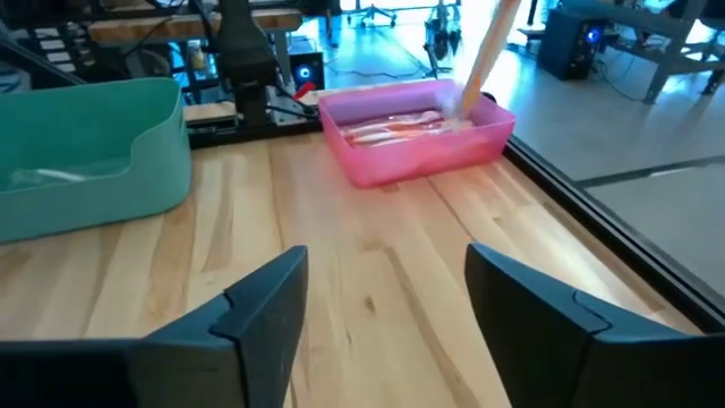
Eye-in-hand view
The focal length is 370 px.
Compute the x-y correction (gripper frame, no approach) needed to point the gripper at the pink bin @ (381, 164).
0.016 metres to the right; 0.071 metres down
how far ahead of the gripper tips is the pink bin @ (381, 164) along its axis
0.375 metres
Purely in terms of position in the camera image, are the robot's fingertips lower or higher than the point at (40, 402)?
higher
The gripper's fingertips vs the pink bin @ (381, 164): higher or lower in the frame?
lower
